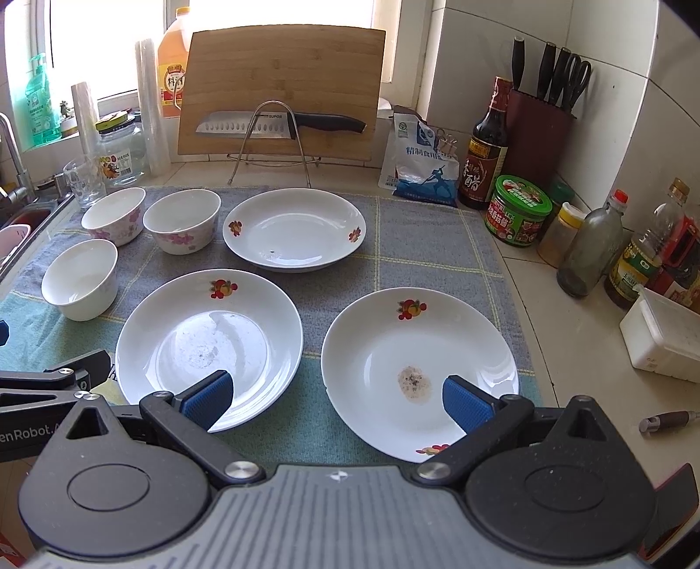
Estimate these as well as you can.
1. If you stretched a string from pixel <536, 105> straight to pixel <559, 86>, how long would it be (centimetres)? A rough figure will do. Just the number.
9
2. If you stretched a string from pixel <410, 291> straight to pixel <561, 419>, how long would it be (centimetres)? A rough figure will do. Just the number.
27
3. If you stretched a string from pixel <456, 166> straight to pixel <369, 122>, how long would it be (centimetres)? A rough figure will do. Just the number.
17
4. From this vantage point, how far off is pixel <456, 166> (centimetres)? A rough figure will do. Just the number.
51
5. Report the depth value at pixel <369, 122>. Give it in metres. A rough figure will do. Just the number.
0.49
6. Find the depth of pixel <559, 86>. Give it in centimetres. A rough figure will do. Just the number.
39
